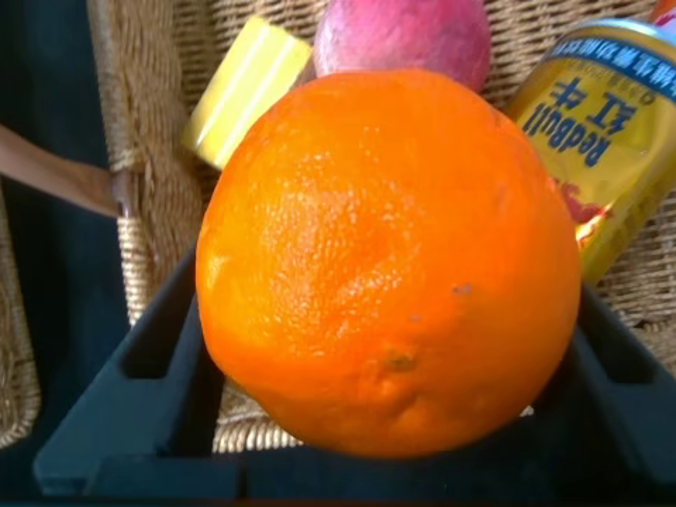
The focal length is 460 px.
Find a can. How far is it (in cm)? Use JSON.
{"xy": [620, 106], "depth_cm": 14.3}
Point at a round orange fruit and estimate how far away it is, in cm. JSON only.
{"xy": [387, 269], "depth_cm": 6.5}
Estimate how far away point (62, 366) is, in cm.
23.0
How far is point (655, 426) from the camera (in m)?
0.070
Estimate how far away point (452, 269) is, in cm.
6.4
